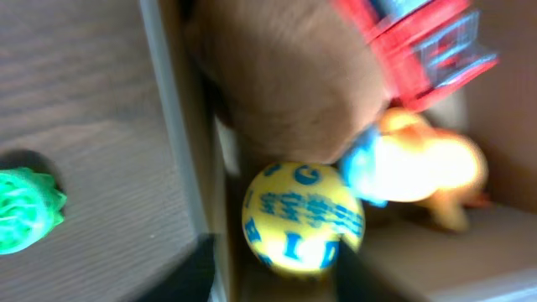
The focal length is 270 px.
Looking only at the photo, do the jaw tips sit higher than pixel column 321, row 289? Yes
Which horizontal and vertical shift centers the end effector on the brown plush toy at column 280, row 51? 0.5 cm to the right, 6.0 cm up
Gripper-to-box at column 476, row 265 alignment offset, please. 9.6 cm to the right, 3.1 cm down
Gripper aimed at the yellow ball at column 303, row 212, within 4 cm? Yes
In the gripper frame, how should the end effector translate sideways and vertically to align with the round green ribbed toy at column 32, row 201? 14.5 cm to the left, 2.8 cm down
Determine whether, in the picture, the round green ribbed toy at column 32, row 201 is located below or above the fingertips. Above
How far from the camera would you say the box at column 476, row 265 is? 12.5 cm
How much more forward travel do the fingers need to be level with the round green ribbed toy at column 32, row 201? 6.3 cm
